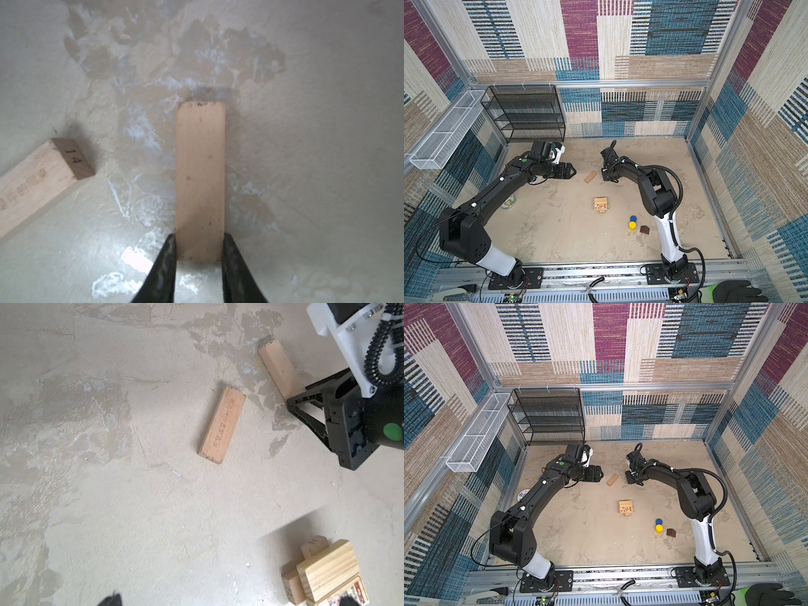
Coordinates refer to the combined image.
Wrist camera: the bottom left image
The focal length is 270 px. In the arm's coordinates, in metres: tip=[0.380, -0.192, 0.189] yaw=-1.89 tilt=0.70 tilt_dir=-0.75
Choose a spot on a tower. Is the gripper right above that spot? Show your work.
Tower: at (327, 574)
Where the gripper would land: (165, 517)
Offset right in the image ≈ 0.146 m
Offset up in the image ≈ -0.051 m
Image right, in the arm's axes = (cos(yaw), sin(yaw)) = (cos(-1.89), sin(-1.89)) = (-0.314, -0.949)
Image up, in the arm's axes = (-sin(yaw), cos(yaw)) = (0.949, -0.314)
Move = offset right × image right + offset up × image up = 0.146 × (-0.314, -0.949) + (-0.051) × (0.949, -0.314) = (-0.094, -0.123) m
Goal = tip + move = (0.380, -0.192) + (-0.094, -0.123) = (0.286, -0.315) m
Length of the move = √((-0.094)² + (-0.123)²) = 0.155 m
Lined up (within 0.02 m)? 0.155 ≥ 0.02, so no
